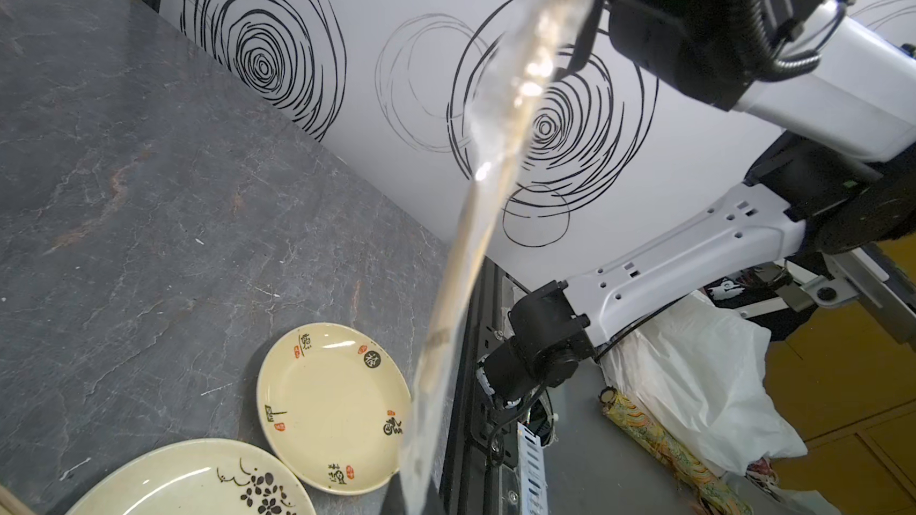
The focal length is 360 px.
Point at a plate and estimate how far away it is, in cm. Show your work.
Position in the image: (335, 404)
Edge pixels: (315, 487), (346, 327)
Apparent size = √((346 − 315)² + (487 − 327)²) = 163 px
Actual size ≈ 14.4 cm
Depth = focal length × actual size / apparent size = 360 × 14.4 / 163 = 31.8 cm
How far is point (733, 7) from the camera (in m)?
0.161
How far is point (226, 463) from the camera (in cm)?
24.8
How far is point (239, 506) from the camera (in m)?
0.242
